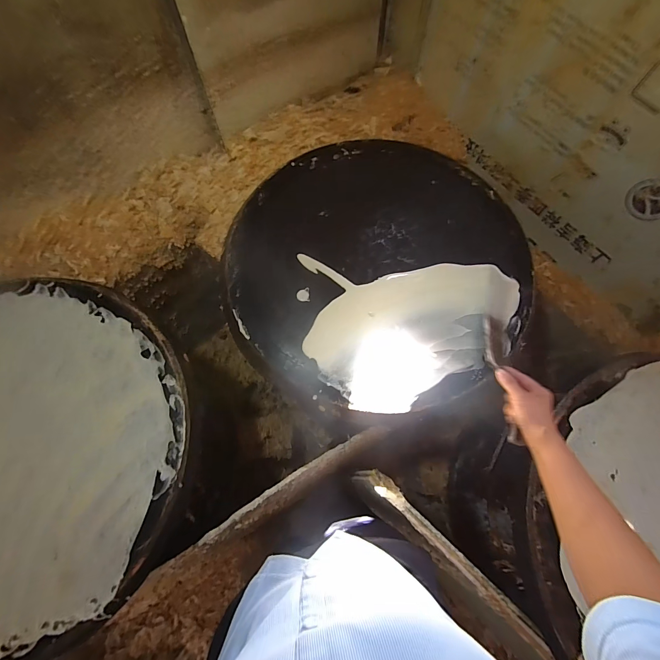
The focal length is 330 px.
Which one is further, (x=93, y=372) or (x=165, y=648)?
(x=165, y=648)

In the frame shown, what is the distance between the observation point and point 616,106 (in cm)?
66.9

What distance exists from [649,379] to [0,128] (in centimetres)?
131.4

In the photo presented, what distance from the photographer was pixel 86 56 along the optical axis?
0.656 m

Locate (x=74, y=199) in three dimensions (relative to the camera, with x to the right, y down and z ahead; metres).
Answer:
(-0.611, -0.311, 0.808)

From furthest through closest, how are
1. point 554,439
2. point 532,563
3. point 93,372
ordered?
point 93,372 > point 532,563 > point 554,439

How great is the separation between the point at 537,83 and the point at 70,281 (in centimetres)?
109.6

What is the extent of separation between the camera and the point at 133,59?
2.302 ft

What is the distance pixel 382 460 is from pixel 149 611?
89.3 cm

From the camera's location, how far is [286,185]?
29.40 inches

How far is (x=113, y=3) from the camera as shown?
62.7cm

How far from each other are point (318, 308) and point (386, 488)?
1.247 ft

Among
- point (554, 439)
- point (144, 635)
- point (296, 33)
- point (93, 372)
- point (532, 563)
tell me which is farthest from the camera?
point (144, 635)

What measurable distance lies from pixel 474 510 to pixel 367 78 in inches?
49.97

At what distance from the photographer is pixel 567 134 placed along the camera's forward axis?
2.517 feet

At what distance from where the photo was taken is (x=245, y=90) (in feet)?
2.749

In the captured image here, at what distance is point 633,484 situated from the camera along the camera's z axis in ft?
1.751

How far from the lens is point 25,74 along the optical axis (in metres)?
0.621

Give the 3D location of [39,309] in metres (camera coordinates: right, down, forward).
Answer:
(-0.552, -0.036, 0.638)

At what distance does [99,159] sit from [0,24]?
0.800ft

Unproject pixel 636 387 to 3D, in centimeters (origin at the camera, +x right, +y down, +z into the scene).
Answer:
(57.3, 10.9, 60.2)

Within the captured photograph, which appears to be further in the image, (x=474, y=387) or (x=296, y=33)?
(x=296, y=33)
